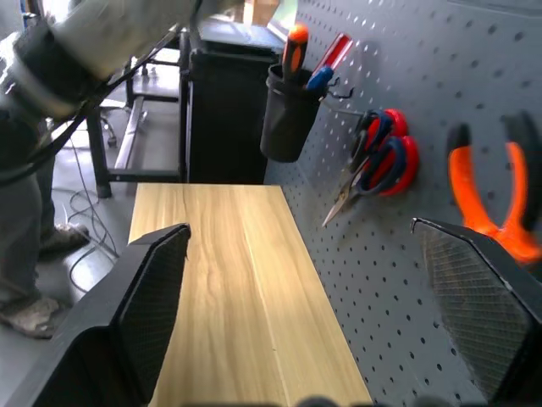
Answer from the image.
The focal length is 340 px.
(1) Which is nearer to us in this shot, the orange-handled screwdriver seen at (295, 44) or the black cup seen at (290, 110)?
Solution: the orange-handled screwdriver
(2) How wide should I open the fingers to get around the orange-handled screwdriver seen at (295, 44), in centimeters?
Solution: approx. 2.4 cm
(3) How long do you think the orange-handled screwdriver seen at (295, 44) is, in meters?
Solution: approx. 0.061 m
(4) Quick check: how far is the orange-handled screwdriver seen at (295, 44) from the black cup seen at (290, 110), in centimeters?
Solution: approx. 8.1 cm
